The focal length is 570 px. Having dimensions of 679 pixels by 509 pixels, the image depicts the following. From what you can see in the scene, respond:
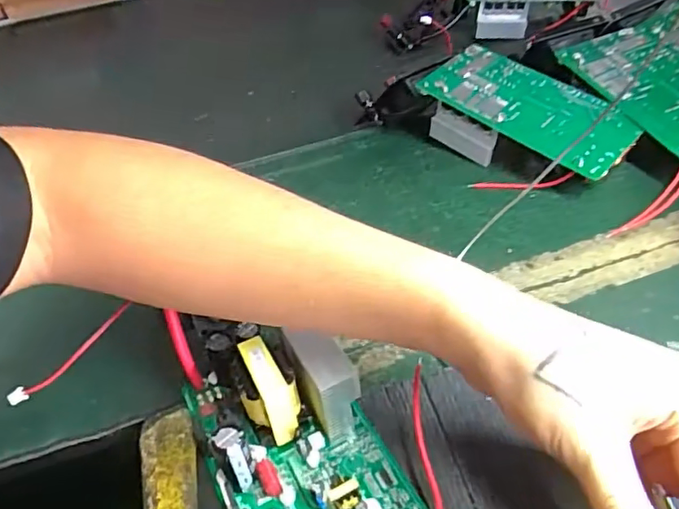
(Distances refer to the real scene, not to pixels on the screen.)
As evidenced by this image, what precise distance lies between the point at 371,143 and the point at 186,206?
1.213ft

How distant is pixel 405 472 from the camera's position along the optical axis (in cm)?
31.9

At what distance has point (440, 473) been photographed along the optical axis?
0.317 metres

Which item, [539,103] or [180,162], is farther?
[539,103]

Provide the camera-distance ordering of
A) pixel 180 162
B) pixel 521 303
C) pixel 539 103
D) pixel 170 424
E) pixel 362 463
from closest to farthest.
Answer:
pixel 521 303, pixel 180 162, pixel 362 463, pixel 170 424, pixel 539 103

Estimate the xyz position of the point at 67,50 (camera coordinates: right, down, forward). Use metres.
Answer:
(-0.599, -0.450, 1.252)

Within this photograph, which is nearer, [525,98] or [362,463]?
[362,463]

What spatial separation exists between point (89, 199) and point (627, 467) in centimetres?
25.1

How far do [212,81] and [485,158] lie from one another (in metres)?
0.918

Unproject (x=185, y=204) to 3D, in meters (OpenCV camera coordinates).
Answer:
(-0.073, -0.024, 0.269)

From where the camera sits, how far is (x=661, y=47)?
0.542m

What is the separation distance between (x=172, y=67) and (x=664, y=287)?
3.751 feet

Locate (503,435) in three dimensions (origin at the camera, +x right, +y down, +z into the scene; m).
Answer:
(0.095, 0.105, 0.330)

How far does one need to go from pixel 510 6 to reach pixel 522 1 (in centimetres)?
1.6

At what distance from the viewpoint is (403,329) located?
0.264 metres

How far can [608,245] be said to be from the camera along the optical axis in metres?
0.442

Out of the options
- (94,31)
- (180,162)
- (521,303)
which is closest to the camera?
(521,303)

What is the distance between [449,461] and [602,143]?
306mm

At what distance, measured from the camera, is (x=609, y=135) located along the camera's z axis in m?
0.484

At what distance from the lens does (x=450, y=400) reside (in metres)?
0.352

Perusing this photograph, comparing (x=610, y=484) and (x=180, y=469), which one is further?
(x=180, y=469)

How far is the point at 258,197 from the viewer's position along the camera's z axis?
0.276 metres

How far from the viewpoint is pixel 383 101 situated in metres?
0.590
